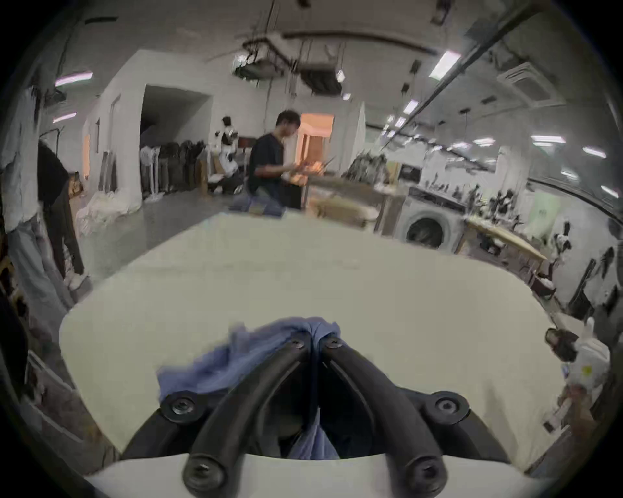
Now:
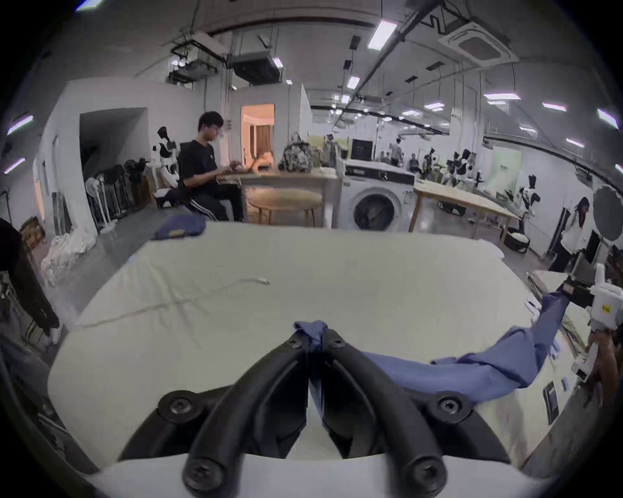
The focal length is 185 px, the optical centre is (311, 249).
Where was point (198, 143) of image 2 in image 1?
[273, 137]
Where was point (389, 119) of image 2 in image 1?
[439, 148]
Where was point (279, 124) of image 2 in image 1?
[335, 136]
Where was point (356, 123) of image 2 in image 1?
[405, 147]
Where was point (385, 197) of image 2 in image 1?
[437, 223]
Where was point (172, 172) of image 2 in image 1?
[230, 160]
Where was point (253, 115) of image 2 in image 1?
[311, 124]
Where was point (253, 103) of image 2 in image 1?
[313, 112]
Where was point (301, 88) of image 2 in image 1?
[362, 105]
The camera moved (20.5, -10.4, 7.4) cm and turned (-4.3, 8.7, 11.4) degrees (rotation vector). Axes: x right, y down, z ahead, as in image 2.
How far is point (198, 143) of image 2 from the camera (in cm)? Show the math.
Same point in image 1: (273, 137)
Lens distortion: too large to triangulate
Estimated depth ≈ 119.1 cm
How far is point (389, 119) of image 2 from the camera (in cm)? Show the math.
Same point in image 1: (439, 148)
Lens distortion: too large to triangulate
Estimated depth ≈ 597.0 cm
